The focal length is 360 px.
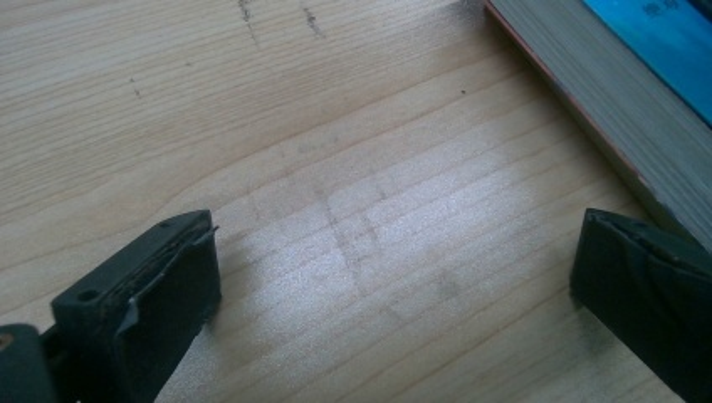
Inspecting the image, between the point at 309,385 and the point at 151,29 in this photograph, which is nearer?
the point at 309,385

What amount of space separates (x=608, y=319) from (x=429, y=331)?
39 millimetres

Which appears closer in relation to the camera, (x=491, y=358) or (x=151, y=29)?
(x=491, y=358)

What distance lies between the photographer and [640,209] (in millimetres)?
103

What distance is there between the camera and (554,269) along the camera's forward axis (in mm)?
98

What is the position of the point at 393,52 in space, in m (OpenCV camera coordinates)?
(0.013, -0.050, 0.123)

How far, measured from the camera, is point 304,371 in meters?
0.090

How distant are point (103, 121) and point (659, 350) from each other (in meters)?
0.153

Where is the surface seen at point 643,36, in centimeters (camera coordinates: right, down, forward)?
(6.4, -3.7, 8.0)

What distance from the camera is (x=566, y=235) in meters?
0.101

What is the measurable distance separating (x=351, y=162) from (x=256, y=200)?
3.0 cm

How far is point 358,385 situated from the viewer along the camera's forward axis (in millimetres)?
89

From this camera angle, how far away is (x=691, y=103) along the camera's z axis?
0.241 ft

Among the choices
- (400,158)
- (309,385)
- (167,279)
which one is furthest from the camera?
(400,158)

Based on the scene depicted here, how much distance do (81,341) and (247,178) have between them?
0.061m

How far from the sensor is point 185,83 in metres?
0.120

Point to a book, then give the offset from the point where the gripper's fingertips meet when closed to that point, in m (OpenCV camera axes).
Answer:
(605, 76), offset (0.049, -0.036, -0.027)

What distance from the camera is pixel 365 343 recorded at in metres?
0.092
